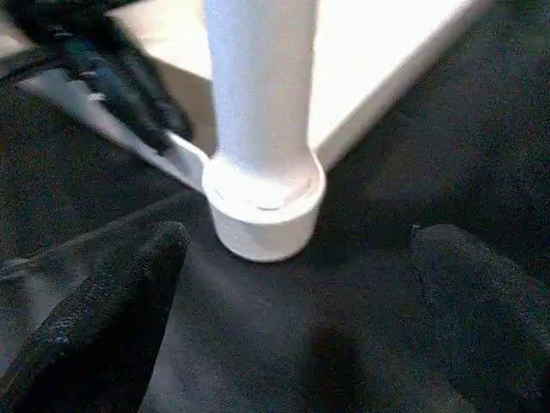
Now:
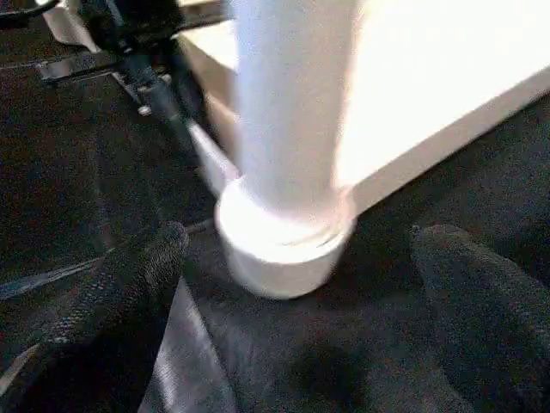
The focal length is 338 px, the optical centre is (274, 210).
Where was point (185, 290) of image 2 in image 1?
hidden
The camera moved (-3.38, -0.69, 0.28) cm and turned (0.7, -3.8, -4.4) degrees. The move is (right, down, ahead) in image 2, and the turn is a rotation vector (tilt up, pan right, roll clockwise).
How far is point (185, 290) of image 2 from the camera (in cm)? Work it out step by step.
Same point in image 1: hidden, so can't triangulate
Depth ≈ 19.2 cm
